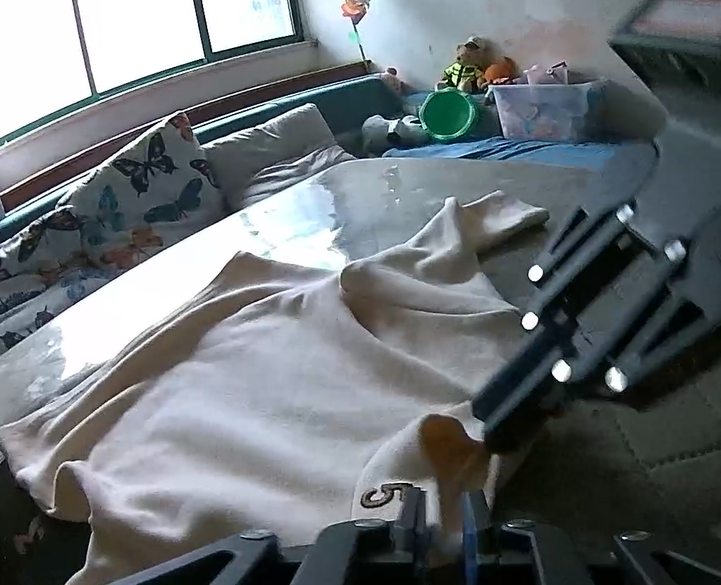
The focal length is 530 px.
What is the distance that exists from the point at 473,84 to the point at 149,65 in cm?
176.5

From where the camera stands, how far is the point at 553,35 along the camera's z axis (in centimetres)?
202.0

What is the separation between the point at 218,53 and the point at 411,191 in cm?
276.5

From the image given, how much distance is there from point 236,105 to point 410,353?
2510 mm

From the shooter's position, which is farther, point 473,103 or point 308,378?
point 473,103

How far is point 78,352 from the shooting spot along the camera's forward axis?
441mm

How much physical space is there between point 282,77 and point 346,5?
0.711 m

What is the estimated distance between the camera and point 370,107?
257.1 centimetres

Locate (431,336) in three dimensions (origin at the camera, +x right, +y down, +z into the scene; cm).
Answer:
(4.3, 2.7, 31.6)

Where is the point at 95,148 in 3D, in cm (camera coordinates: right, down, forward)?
(-119.6, -67.3, 208.0)

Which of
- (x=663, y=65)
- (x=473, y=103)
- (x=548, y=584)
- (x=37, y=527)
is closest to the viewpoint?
(x=548, y=584)

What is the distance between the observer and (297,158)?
218.3cm

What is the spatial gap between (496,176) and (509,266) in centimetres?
26.6

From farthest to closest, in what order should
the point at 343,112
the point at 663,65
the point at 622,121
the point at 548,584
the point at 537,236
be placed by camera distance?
the point at 343,112, the point at 622,121, the point at 537,236, the point at 663,65, the point at 548,584

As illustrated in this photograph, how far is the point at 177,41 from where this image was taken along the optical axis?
268.1 cm

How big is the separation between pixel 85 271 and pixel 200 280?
1.371 m

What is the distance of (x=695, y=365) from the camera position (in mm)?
150

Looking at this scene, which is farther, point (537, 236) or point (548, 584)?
point (537, 236)

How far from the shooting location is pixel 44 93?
2.242m

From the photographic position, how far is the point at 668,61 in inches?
6.03

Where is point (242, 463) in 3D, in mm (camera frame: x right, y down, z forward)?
(-60, 82, 245)

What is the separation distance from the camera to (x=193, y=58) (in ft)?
9.108

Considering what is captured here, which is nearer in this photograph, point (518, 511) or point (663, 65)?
point (663, 65)
